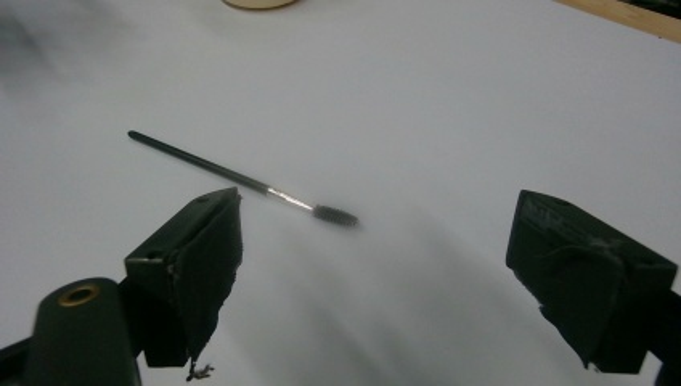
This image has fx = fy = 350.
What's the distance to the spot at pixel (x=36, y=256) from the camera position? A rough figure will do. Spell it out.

One hundred eighty-nine millimetres

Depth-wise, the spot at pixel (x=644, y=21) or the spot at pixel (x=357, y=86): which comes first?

The spot at pixel (x=357, y=86)

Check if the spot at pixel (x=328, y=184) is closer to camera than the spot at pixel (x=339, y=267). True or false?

False

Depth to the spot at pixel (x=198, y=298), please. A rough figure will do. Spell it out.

Seventy-one millimetres

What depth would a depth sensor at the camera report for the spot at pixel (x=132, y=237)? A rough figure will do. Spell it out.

One hundred ninety-five millimetres

